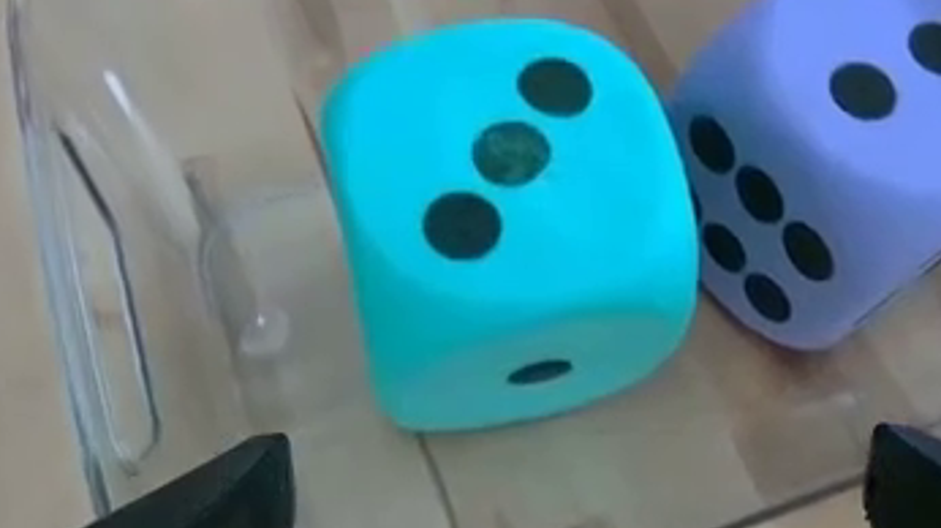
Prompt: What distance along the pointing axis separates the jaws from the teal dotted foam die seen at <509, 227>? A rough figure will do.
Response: 4 inches

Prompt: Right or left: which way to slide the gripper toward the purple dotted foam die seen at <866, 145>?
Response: right

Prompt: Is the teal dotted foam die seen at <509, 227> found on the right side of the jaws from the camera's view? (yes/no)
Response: no

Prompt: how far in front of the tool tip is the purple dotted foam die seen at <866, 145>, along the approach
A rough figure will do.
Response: 5 inches

